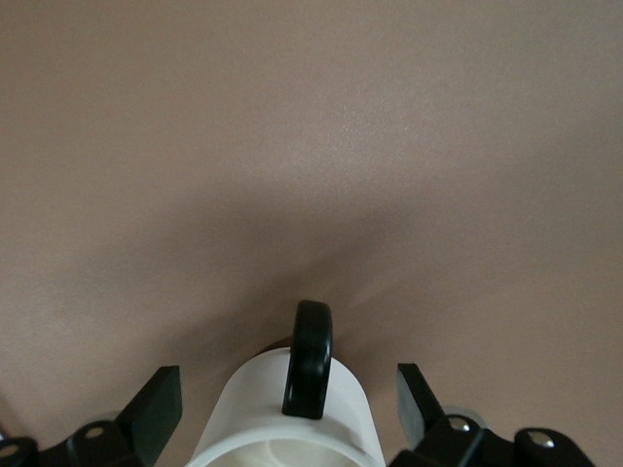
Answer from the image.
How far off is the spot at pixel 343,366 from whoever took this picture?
Around 21.5 cm.

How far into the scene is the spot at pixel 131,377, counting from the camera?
Around 22.7 cm.

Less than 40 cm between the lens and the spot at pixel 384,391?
Yes.

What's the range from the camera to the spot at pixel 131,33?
Around 20.8 cm.

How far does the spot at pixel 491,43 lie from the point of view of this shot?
Around 20.8 cm.

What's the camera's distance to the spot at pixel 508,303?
Around 22.3 cm.

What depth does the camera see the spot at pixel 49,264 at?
Around 22.0 cm.

